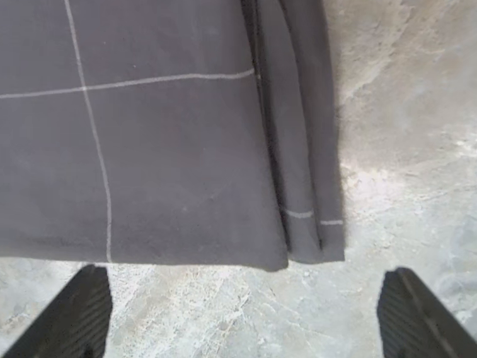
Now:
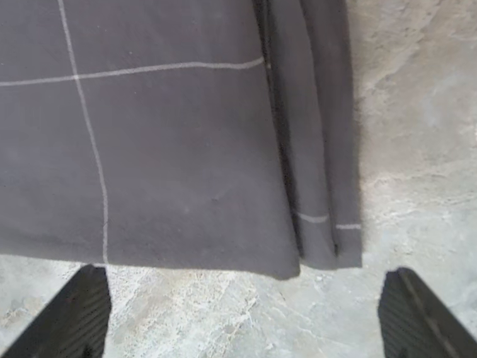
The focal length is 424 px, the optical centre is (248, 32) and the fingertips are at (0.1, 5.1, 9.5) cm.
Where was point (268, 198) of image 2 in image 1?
[259, 197]
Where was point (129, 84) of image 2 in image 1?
[133, 94]
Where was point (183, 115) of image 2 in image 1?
[182, 121]
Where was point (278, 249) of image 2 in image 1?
[269, 243]
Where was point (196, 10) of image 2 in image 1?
[194, 27]
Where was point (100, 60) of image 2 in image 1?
[106, 73]
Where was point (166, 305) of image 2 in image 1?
[163, 305]
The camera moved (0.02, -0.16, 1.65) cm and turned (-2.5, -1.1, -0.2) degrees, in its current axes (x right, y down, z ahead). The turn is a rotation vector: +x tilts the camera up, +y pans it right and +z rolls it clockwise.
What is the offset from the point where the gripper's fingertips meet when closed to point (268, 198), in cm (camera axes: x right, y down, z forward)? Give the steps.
In image 1: (259, 197)
Lens distortion: small
With the camera's turn undone = (259, 197) rotated by (2.5, 1.1, 0.2) degrees = (266, 176)
Parallax in y = 176 - 198 = -22 px
Pixels from centre = 176 - 32 = 144 px
Depth = (focal length × move down - pixels from centre × move ahead) / parallax = (424 × (-0.16) - 144 × 1.65) / (-22) = (-67.84 - 237.6) / (-22) = -305.44 / (-22) = 13.9 cm
Right of the camera ≈ 0.6 cm
Down from the camera ≈ 5.1 cm
From the fingertips = (right, down, depth) - fingertips = (0.6, 5.1, 13.9) - (0.1, 5.1, 9.5) = (0.5, 0.0, 4.4) cm
Is that point where the fingertips would close? no
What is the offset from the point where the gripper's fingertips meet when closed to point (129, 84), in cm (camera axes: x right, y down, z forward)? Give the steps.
In image 1: (133, 94)
Lens distortion: small
With the camera's turn undone = (133, 94) rotated by (2.5, 1.1, 0.2) degrees = (142, 75)
Parallax in x = 142 - 129 = 13 px
Pixels from centre = 142 - 248 = -106 px
Depth = (focal length × move right - pixels from centre × move ahead) / parallax = (424 × 0.02 - (-106) × 1.65) / 13 = (8.48 - (-174.9)) / 13 = 183.38 / 13 = 14.1 cm
Right of the camera = (x - centre x) × depth / focal length = (129 - 248) × 14.1 / 424 = -4.0 cm
Down from the camera = (y - centre y) × depth / focal length = (84 - 32) × 14.1 / 424 = 1.7 cm
From the fingertips = (right, down, depth) - fingertips = (-4.0, 1.7, 14.1) - (0.1, 5.1, 9.5) = (-4.1, -3.4, 4.6) cm
Is that point where the fingertips would close? no
